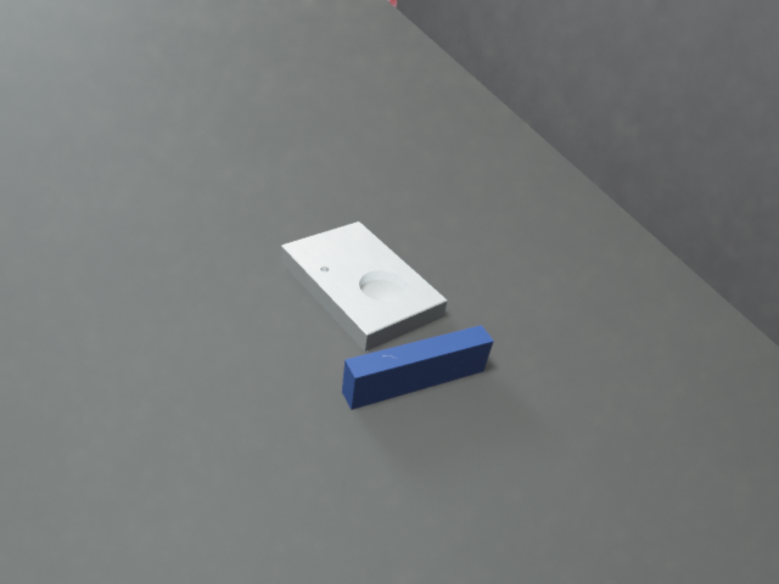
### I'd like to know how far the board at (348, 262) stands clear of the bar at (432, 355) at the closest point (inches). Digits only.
0.7

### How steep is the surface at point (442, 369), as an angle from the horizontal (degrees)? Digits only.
90

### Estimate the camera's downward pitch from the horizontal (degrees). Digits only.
40

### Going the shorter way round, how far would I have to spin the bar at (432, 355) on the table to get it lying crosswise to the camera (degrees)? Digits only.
25

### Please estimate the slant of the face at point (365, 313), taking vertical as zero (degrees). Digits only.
90

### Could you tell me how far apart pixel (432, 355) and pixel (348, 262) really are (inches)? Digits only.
2.9

